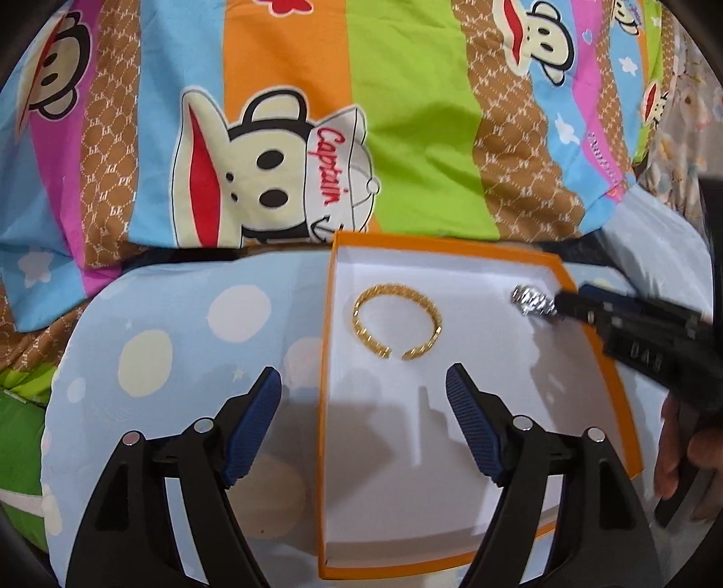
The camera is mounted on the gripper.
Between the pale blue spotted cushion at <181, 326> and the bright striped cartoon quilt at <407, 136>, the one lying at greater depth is the bright striped cartoon quilt.
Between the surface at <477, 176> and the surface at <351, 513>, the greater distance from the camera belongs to the surface at <477, 176>.
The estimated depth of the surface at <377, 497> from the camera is eleven centimetres.
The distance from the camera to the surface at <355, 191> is twenty-seven centimetres.
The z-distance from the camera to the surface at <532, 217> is thirty centimetres.
